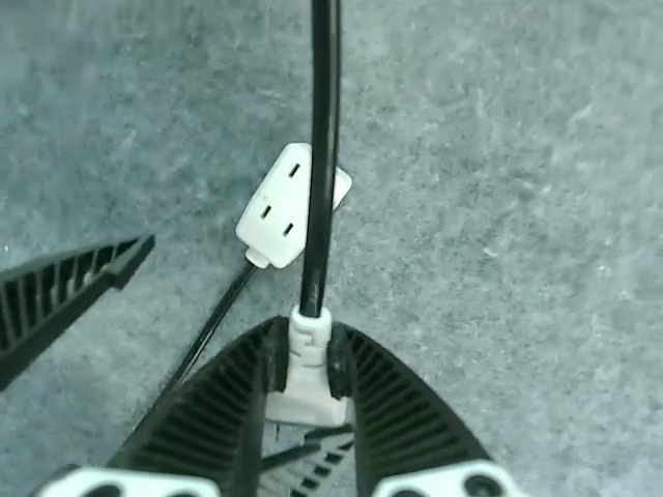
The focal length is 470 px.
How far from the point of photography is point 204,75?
21.2 cm

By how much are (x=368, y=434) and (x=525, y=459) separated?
15.6 centimetres

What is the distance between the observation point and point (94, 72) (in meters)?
0.219

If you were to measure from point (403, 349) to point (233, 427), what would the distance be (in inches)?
5.28

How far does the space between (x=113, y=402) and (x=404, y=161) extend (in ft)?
0.610

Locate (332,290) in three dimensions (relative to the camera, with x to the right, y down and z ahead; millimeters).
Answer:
(-5, 19, 215)

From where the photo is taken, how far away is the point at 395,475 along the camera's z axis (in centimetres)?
8.0

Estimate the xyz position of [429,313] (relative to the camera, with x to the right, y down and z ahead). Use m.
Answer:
(0.039, 0.029, 0.211)

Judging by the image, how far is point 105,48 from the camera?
0.712 ft

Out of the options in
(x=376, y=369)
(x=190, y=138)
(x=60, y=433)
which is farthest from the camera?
(x=60, y=433)

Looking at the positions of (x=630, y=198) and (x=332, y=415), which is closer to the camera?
(x=332, y=415)

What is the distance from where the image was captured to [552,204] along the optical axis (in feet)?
0.652

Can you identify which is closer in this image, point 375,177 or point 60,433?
point 375,177

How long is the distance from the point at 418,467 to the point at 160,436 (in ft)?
0.151

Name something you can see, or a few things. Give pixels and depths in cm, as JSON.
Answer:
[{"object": "white two-prong plug", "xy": [300, 378], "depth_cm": 12.6}, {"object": "outlet block", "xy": [282, 206], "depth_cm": 19.4}]

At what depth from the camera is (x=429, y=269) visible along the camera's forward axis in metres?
0.208

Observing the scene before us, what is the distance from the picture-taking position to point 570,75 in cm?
19.3

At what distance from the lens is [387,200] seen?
207 millimetres
